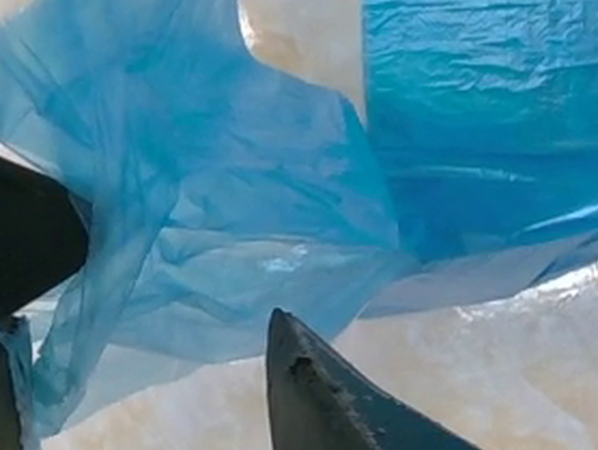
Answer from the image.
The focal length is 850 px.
Q: Find out if the light-blue trash bag located at column 203, row 201 is farther than 3 in from the camera
A: Yes.
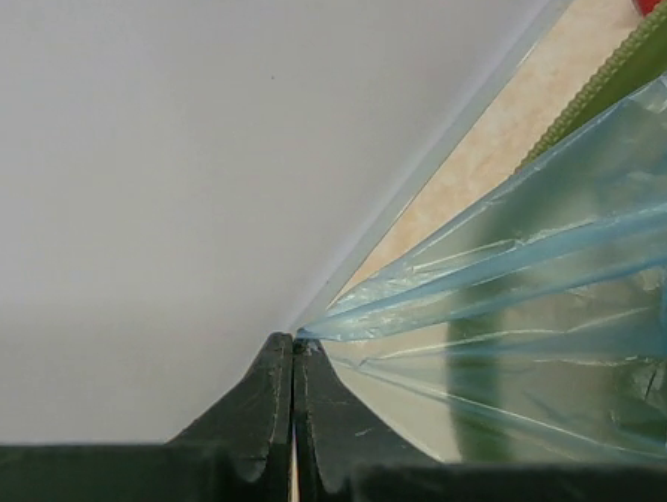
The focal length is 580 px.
Q: Find out if the spot at pixel column 449, row 139 is farther than 50 in from the camera
A: No.
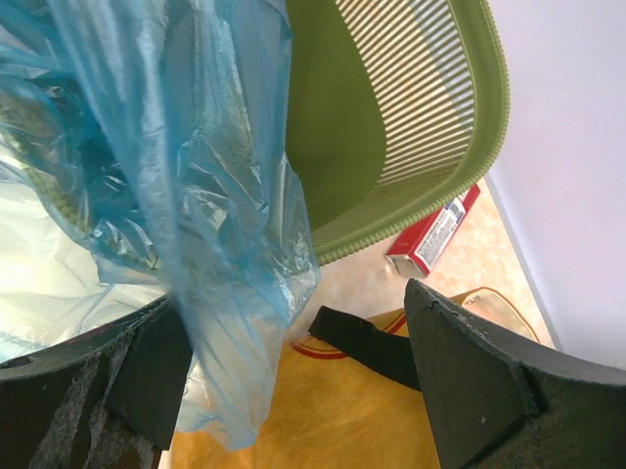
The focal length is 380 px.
Q: Find out if the spot at pixel column 435, row 277 is farther than 50 in from the camera
A: No.
